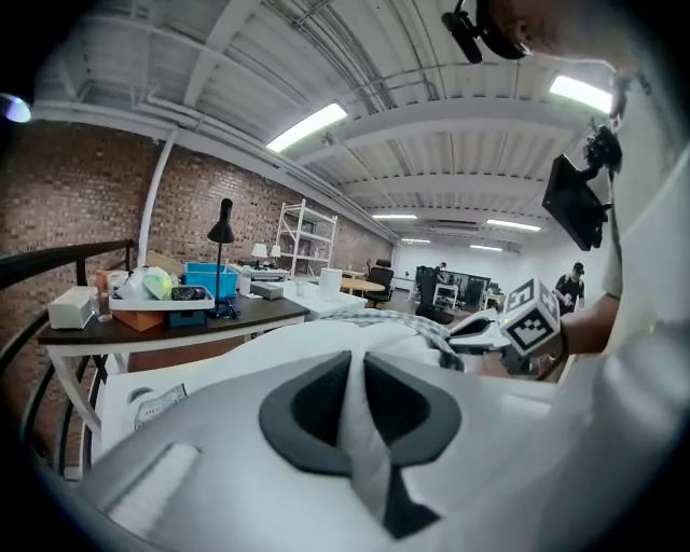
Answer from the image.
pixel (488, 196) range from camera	2.79 m
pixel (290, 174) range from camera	2.90 m
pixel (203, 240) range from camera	1.93 m
